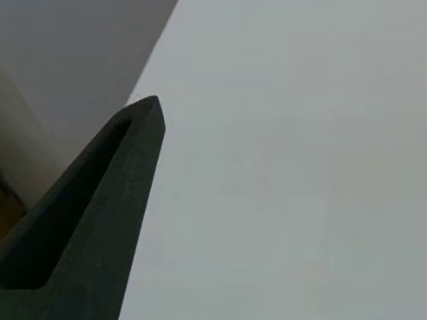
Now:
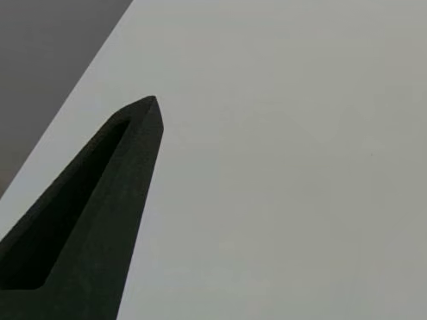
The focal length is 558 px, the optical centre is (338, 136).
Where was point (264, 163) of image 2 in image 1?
[314, 149]
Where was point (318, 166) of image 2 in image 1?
[365, 150]
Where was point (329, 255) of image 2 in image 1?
[379, 234]
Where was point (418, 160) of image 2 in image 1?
out of view
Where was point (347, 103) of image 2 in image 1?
[389, 85]
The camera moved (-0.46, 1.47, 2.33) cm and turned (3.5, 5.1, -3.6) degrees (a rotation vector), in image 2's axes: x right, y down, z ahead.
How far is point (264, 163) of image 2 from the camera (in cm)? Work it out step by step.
Match in image 1: (314, 149)
Lens distortion: small
Without the rotation = (314, 149) rotated by (-3.5, -5.1, 3.6) degrees = (262, 180)
Disparity in y = 180 - 163 = 17 px
Pixels from centre = 180 - 136 = 44 px
Depth = (focal length * move down - pixels from centre * move ahead) / disparity = (558 * 1.47 - 44 * 2.33) / 17 = (820.26 - 102.52) / 17 = 717.74 / 17 = 42.2 cm
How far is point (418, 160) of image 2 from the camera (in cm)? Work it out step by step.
Match in image 1: out of view, so can't triangulate
Estimated depth: about 42.4 cm
